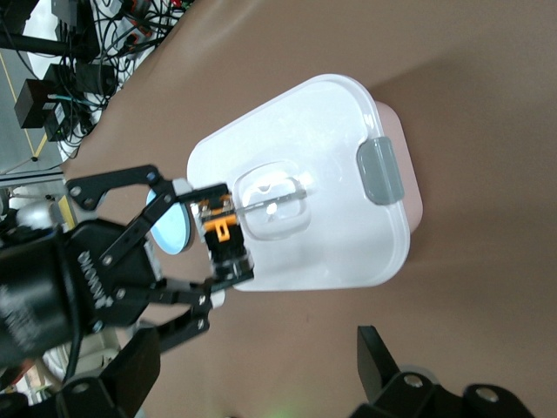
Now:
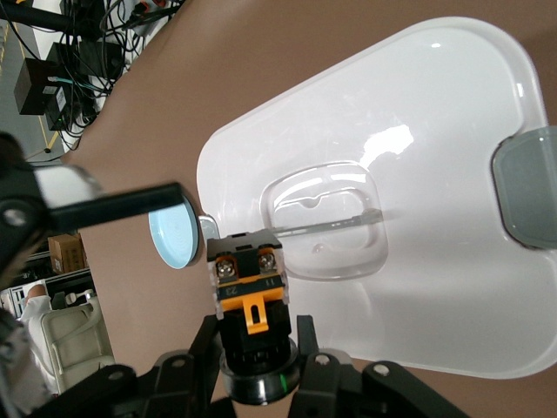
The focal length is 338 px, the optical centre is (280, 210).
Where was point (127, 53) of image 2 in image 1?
[120, 73]
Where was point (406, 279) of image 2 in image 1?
[322, 232]
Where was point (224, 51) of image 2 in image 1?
[202, 75]
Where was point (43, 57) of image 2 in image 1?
[40, 77]
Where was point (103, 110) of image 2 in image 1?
[99, 122]
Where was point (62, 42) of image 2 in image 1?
[60, 64]
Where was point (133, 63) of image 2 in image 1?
[125, 81]
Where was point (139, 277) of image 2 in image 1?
hidden
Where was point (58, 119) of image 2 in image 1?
[57, 131]
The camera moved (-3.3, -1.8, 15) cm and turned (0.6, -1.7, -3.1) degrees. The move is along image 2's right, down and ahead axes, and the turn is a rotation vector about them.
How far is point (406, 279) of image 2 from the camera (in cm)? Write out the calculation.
Match in image 1: (322, 232)
Lens distortion: small
Corrected for the turn = (322, 232) rotated by (-0.6, 1.7, 3.1) degrees = (331, 238)
Disparity in x = 331 - 406 = -75 px
Pixels from centre = 331 - 280 = 51 px
Depth = (focal length * move right - pixels from centre * move ahead) / disparity = (338 * (-3.3) - 51 * 15) / (-75) = (-1115.4 - 765) / (-75) = -1880.4 / (-75) = 25.1 cm
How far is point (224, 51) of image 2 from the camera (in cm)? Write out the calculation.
Match in image 1: (202, 75)
Lens distortion: small
Corrected for the turn = (202, 75) rotated by (-0.6, 1.7, 3.1) degrees = (220, 76)
Disparity in y = 76 - 51 = 25 px
Pixels from centre = 76 - 210 = -134 px
Depth = (focal length * move down - pixels from centre * move ahead) / disparity = (338 * (-1.8) - (-134) * 15) / 25 = (-608.4 - (-2010)) / 25 = 1401.6 / 25 = 56.1 cm
